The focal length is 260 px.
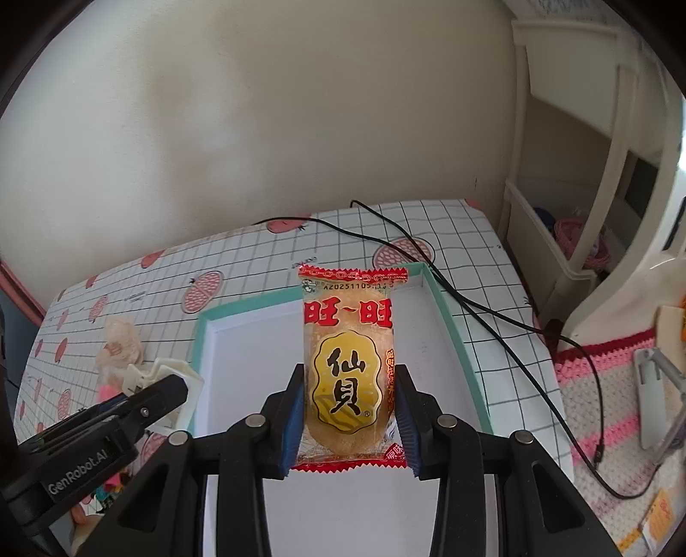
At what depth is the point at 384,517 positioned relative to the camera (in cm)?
13.8

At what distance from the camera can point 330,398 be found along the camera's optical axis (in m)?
0.098

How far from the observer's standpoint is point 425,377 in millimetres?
197

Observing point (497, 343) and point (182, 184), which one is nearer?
point (497, 343)

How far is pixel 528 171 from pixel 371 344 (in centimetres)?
41.5

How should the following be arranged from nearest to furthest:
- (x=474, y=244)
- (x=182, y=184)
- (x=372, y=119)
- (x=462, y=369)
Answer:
(x=462, y=369), (x=474, y=244), (x=372, y=119), (x=182, y=184)

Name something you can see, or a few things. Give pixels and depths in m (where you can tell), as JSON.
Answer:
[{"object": "black cable", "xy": [503, 317]}, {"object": "yellow rice-cracker packet", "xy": [348, 369], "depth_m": 0.102}]

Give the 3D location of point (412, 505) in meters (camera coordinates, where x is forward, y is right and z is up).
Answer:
(0.140, 0.045, -0.142)

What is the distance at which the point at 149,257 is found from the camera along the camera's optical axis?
0.401 m

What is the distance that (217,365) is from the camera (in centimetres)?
23.5

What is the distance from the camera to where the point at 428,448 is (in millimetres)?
69

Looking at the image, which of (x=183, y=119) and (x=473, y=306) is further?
(x=183, y=119)

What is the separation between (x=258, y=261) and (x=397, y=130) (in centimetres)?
27.0

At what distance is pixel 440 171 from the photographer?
0.363m

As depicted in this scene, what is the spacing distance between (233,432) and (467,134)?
434 mm

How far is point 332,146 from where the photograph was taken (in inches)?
13.55

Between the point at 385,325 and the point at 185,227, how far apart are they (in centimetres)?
50.7

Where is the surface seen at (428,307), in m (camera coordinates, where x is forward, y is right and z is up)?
(0.234, 0.074, -0.005)
